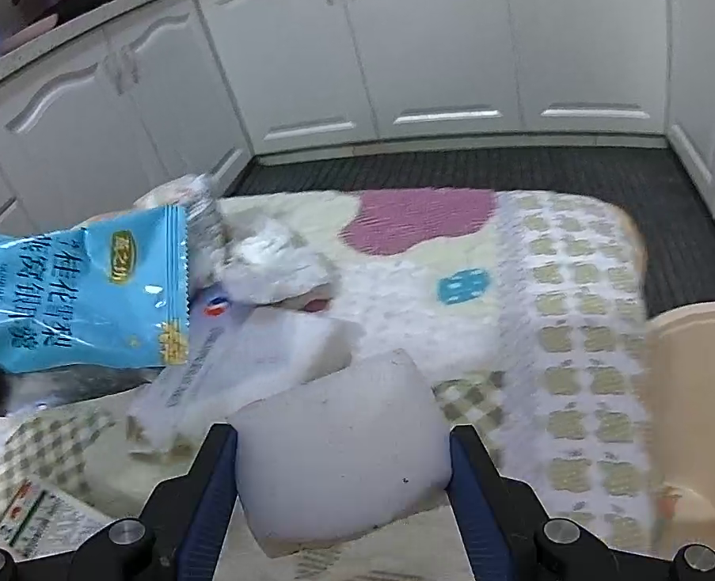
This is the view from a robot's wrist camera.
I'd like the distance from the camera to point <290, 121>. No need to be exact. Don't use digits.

one hundred fifty-five centimetres

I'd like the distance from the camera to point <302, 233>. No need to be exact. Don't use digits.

thirty-seven centimetres

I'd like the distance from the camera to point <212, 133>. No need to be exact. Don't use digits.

one hundred forty-three centimetres

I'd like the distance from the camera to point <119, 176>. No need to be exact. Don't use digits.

one hundred four centimetres

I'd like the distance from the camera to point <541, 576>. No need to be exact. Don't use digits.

seven centimetres

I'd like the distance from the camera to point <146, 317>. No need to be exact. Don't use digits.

eighteen centimetres

